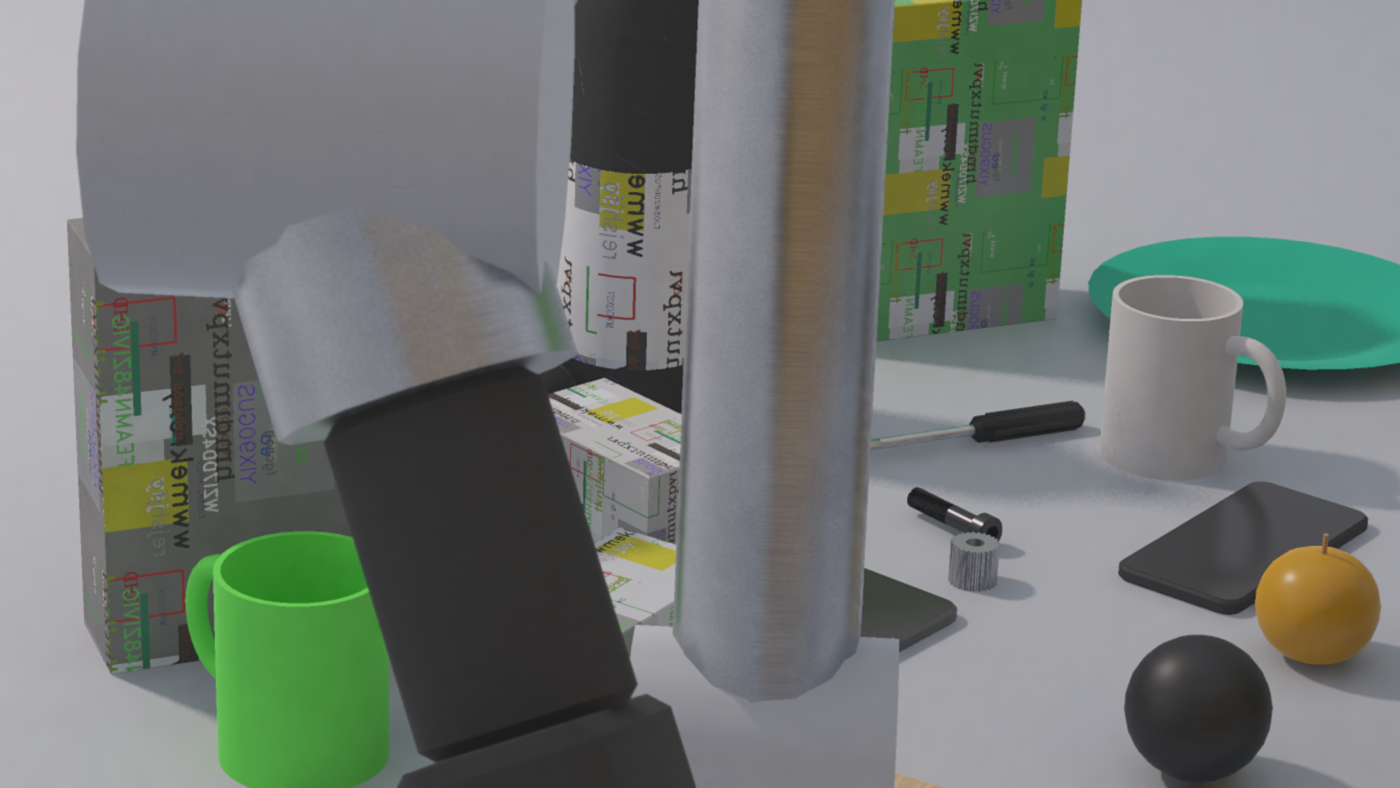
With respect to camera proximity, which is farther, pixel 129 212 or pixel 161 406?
pixel 161 406

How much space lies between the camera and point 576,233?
181.2cm

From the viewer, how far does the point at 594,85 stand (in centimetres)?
177.2

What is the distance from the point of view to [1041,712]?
155.1 cm

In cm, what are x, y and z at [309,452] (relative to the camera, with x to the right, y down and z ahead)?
(-18.5, 2.8, 155.2)

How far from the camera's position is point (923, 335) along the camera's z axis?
78.77 inches

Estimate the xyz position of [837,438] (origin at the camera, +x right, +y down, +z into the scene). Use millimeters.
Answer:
(49, 16, 1178)

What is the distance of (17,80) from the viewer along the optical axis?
2.422 m

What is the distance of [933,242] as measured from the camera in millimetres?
1978

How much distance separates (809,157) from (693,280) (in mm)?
67

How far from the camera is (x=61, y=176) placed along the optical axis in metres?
2.224

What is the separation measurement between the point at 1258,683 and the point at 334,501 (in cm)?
44.3

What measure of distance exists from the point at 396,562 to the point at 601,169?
108.7cm

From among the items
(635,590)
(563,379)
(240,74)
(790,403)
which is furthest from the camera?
(563,379)

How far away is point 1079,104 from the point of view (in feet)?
8.049

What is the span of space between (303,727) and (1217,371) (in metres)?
0.597

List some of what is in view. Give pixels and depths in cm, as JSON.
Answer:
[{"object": "ball", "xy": [1198, 708], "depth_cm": 145.5}, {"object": "gear", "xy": [973, 562], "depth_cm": 166.5}]

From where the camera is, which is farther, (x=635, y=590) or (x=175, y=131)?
(x=635, y=590)
